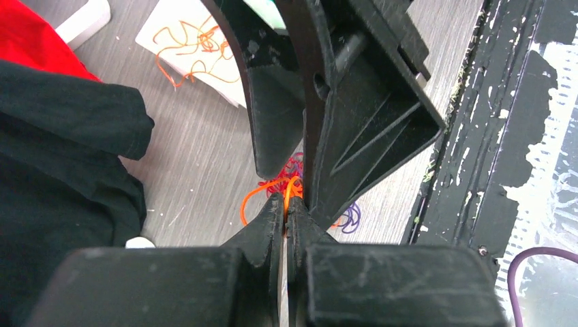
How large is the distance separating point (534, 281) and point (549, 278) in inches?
0.68

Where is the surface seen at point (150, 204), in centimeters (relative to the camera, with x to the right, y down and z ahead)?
(-19.7, 5.5, 42.0)

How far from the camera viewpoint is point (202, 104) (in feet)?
1.393

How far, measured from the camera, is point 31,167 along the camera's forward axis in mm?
251

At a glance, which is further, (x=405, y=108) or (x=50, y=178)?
(x=50, y=178)

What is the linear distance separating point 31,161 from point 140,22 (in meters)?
0.315

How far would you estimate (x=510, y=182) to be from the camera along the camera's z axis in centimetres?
36.0

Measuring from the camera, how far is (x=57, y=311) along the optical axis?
30 millimetres

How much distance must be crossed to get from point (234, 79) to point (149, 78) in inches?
5.28

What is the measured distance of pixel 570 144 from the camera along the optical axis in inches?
14.01

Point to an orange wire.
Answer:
(292, 186)

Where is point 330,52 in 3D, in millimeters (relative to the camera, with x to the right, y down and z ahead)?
(13, -36, 94)

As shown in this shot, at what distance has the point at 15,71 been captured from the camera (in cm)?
19.8

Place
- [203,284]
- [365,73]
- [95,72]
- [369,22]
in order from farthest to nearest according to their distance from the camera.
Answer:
[95,72] → [365,73] → [369,22] → [203,284]

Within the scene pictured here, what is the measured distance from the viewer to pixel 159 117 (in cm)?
43.1

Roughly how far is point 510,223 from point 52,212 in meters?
0.518

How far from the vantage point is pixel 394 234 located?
14.80 inches

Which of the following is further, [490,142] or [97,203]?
[490,142]
